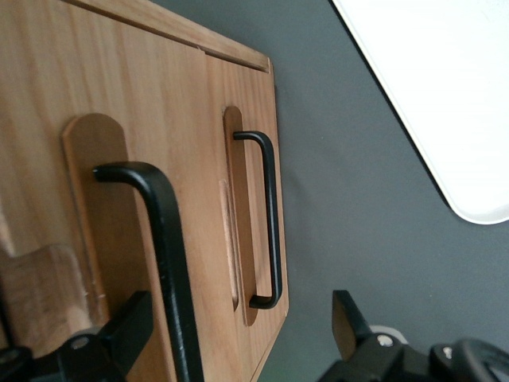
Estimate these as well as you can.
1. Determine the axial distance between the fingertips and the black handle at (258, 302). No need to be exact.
5 in
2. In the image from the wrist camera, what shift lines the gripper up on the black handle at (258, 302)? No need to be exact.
Right: 0 in; down: 3 in
